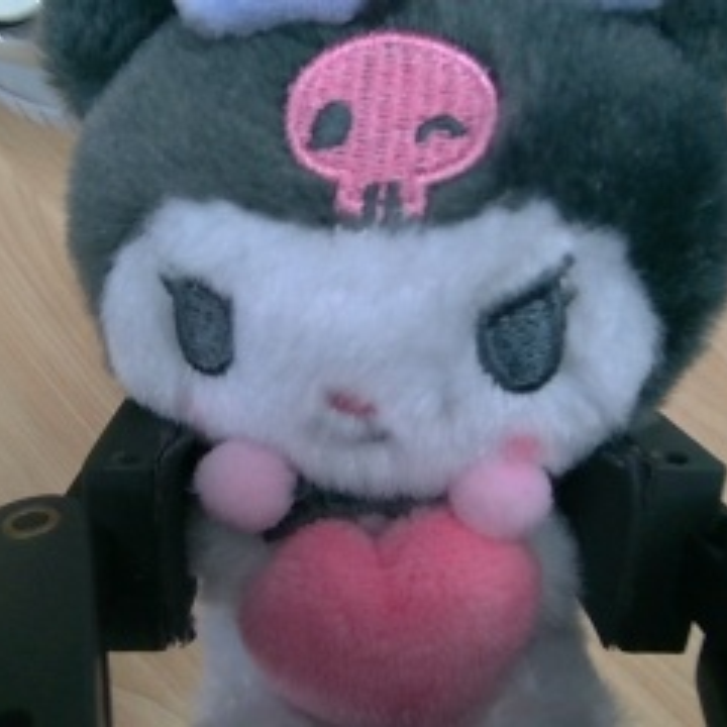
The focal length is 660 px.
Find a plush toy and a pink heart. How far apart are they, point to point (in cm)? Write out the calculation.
Plush toy: pixel (407, 189), depth: about 6.3 cm
Pink heart: pixel (386, 616), depth: about 6.8 cm
Gap across the image: about 4.3 cm
Depth gap = 6.8 - 6.3 = 0.5 cm
Total distance = sqrt(gap across the image^2 + depth gap^2) = sqrt(4.3^2 + 0.5^2) = 4.3 cm
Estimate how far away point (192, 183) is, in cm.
6.7
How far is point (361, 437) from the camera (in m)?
0.071
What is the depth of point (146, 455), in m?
0.073
